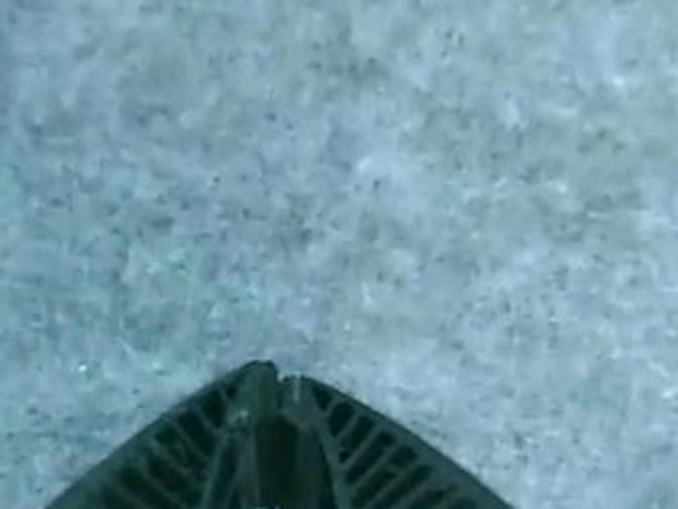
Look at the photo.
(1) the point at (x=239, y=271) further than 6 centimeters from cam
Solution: Yes.
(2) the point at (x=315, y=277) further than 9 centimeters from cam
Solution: Yes.
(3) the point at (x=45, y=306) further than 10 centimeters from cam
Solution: Yes.
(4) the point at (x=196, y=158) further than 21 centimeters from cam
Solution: No.
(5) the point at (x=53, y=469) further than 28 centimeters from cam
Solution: No.
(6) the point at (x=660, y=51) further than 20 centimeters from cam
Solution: No.
